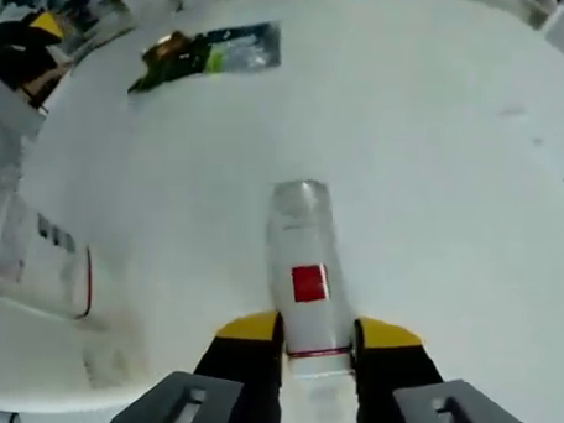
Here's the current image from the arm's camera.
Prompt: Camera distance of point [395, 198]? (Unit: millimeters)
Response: about 149 millimeters

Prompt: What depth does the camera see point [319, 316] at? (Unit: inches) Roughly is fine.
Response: about 4 inches

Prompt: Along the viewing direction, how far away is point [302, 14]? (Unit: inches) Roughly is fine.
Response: about 11 inches

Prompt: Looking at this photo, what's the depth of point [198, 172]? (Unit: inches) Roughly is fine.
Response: about 7 inches

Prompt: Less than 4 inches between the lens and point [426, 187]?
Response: no

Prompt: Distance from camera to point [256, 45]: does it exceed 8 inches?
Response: yes

